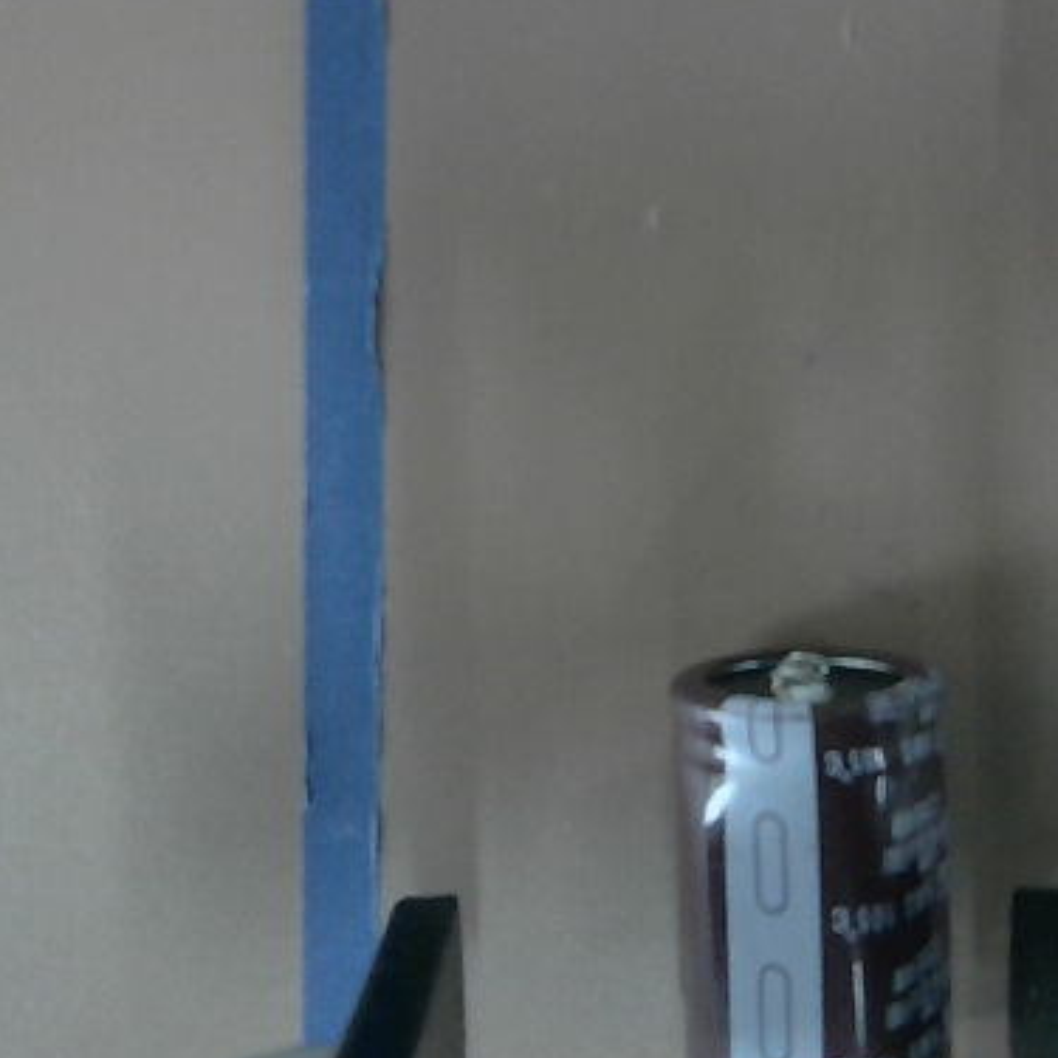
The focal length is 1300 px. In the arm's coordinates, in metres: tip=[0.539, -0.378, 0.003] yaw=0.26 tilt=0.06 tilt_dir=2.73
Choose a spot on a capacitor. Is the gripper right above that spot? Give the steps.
Capacitor: pixel (822, 921)
Spot straight below the gripper: (729, 955)
Error right in the picture ~ 0.008 m
Error up in the picture ~ 0.015 m
Picture right, in the arm's axes = (cos(yaw), sin(yaw)) = (cos(0.26), sin(0.26)) = (0.966, 0.257)
Picture up, in the arm's axes = (-sin(yaw), cos(yaw)) = (-0.257, 0.966)
Move = error right * picture right + error up * picture up = 0.008 * (0.966, 0.257) + 0.015 * (-0.257, 0.966) = (0.004, 0.017) m
Target = tip + move = (0.539, -0.378) + (0.004, 0.017) = (0.543, -0.361) m
Length of the move = sqrt(0.004**2 + 0.017**2) = 0.017 m
Lined up (within 0.02 m)? 0.017 < 0.02, so yes
